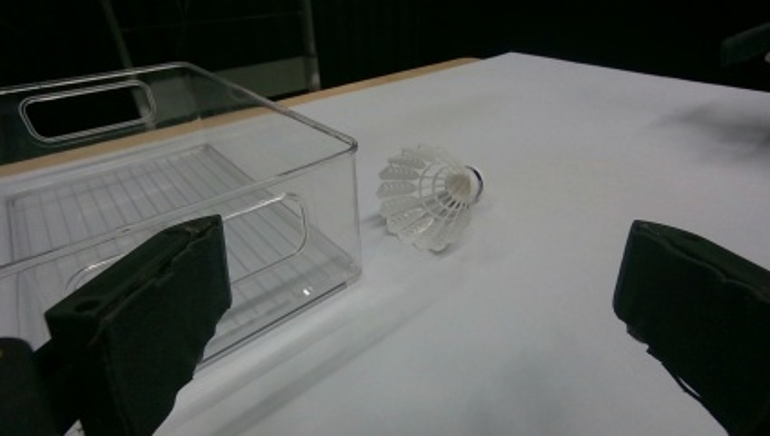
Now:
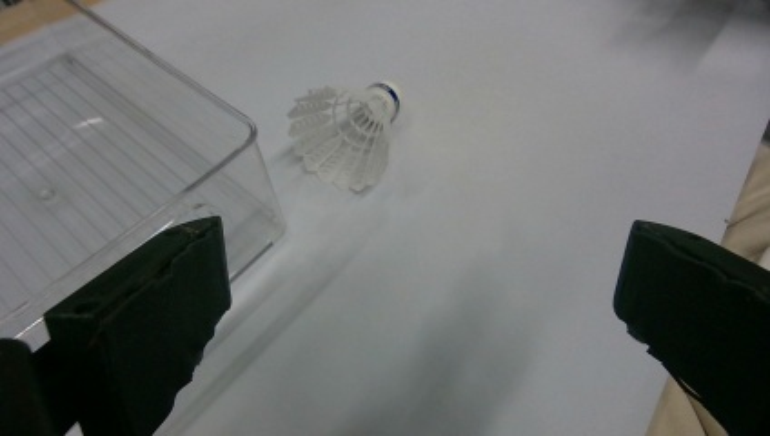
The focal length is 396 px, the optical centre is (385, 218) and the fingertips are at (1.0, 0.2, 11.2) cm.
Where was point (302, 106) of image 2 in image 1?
[393, 168]
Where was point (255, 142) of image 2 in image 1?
[353, 154]
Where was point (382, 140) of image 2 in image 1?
[464, 213]
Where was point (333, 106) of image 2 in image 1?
[420, 177]
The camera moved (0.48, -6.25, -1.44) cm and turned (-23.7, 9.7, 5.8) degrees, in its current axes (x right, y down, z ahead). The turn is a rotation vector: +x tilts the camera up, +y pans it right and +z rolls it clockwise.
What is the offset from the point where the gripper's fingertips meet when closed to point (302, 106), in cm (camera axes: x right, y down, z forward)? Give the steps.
Match in image 1: (393, 168)
Lens distortion: small
With the camera's turn undone = (393, 168) rotated by (23.7, -9.7, -5.8) degrees = (305, -18)
Disparity in y = -18 - 106 = -124 px
Pixels from centre = -18 - 218 = -236 px
Depth = (focal length * move down - pixels from centre * move ahead) / disparity = (396 * (-6.25) - (-236) * (-1.44)) / (-124) = (-2475 - 339.84) / (-124) = -2814.84 / (-124) = 22.7 cm
Right of the camera = (x - centre x) * depth / focal length = (302 - 385) * 22.7 / 396 = -4.8 cm
Down from the camera = (y - centre y) * depth / focal length = (106 - 218) * 22.7 / 396 = -6.4 cm
From the fingertips = (right, down, depth) - fingertips = (-4.8, -6.4, 22.7) - (1.0, 0.2, 11.2) = (-5.8, -6.6, 11.5) cm
Between the fingers? no
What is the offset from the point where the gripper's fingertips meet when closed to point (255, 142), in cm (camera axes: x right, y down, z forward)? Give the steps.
Match in image 1: (353, 154)
Lens distortion: small
With the camera's turn undone = (353, 154) rotated by (23.7, -9.7, -5.8) degrees = (254, -35)
Disparity in y = -35 - 142 = -177 px
Pixels from centre = -35 - 218 = -253 px
Depth = (focal length * move down - pixels from centre * move ahead) / disparity = (396 * (-6.25) - (-253) * (-1.44)) / (-177) = (-2475 - 364.32) / (-177) = -2839.32 / (-177) = 16.0 cm
Right of the camera = (x - centre x) * depth / focal length = (255 - 385) * 16.0 / 396 = -5.3 cm
Down from the camera = (y - centre y) * depth / focal length = (142 - 218) * 16.0 / 396 = -3.1 cm
From the fingertips = (right, down, depth) - fingertips = (-5.3, -3.1, 16.0) - (1.0, 0.2, 11.2) = (-6.3, -3.3, 4.8) cm
Between the fingers? no
